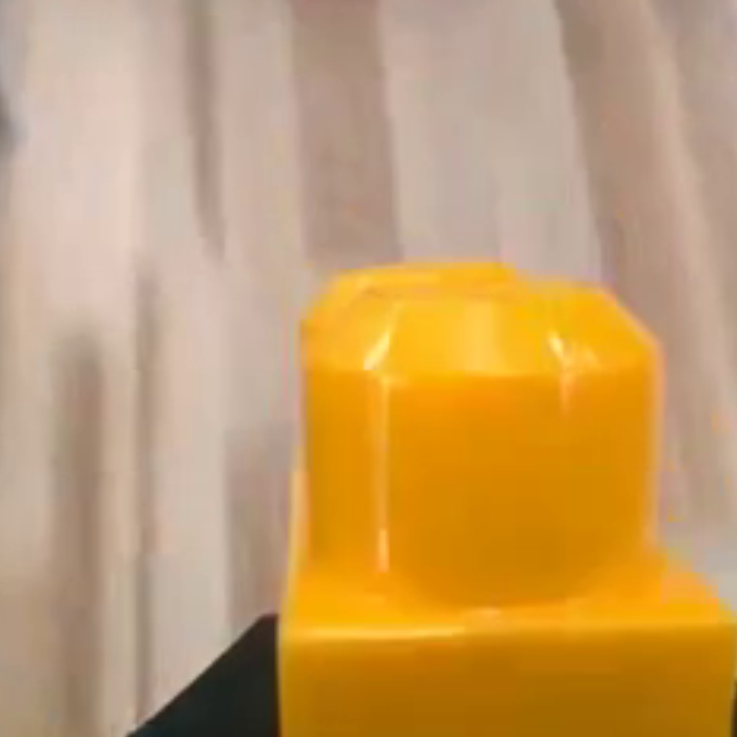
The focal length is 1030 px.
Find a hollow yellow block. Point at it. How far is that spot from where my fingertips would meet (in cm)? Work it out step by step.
Where the fingertips would meet: pixel (467, 666), depth ≈ 10.9 cm
Hollow yellow block: pixel (507, 653), depth ≈ 6.9 cm
Forward = object depth − fingertip depth = 6.9 − 10.9 = -4.0 cm
Right of the fingertips ≈ -0.1 cm
Down from the fingertips ≈ -0.8 cm
Total distance = √(forward² + right² + down²) = √((-4.0)² + (-0.1)² + (-0.8)²) = 4.1 cm
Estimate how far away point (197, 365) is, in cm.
49.5
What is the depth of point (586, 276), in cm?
46.2
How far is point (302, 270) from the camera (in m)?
0.50
